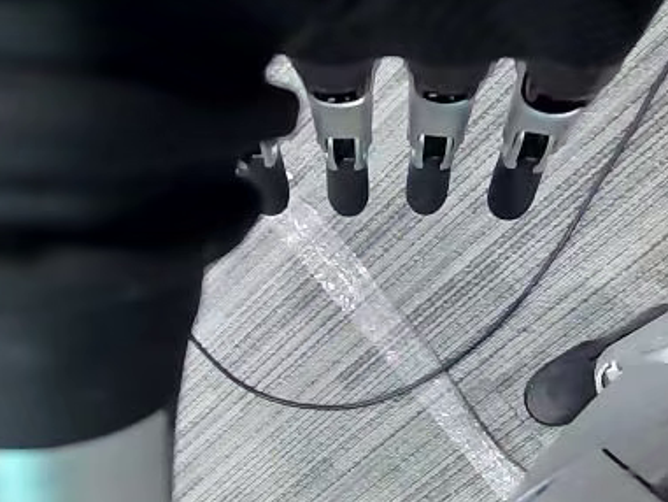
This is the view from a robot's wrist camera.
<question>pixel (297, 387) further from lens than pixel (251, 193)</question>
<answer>yes</answer>
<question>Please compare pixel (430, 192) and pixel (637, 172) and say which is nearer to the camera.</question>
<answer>pixel (430, 192)</answer>
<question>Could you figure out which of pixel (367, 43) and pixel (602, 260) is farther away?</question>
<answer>pixel (602, 260)</answer>
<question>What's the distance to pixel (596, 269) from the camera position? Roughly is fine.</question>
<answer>55 centimetres</answer>
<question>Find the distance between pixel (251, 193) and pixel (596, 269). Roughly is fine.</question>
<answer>57 centimetres</answer>
